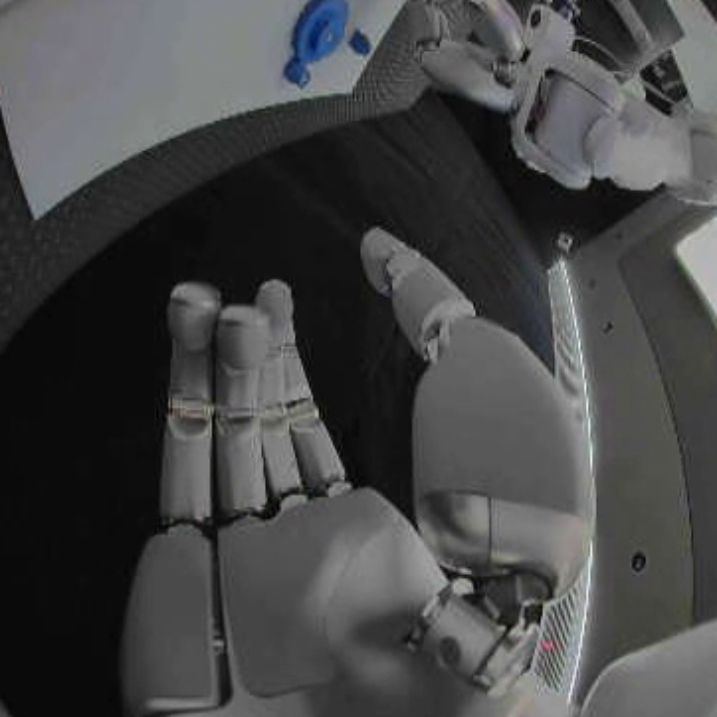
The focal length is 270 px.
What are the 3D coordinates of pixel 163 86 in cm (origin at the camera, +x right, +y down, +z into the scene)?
(-12.2, -13.5, 10.5)

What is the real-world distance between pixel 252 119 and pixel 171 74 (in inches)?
4.96

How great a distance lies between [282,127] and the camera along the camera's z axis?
0.895 feet

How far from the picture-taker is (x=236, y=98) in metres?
0.168

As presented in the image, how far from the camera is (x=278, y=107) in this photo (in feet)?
0.764

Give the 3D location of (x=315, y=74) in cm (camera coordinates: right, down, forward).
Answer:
(-4.5, -24.6, 22.3)

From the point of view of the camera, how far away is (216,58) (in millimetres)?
122

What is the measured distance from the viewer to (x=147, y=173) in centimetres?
15.3

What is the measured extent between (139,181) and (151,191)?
2.1 cm

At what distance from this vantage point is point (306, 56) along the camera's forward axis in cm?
17.2

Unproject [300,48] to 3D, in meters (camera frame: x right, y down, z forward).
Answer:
(-0.048, -0.209, 0.162)

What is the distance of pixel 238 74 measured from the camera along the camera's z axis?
14.9 cm

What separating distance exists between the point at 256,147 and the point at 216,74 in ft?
0.441

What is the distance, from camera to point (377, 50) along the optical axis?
0.897ft

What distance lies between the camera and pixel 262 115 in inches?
8.76
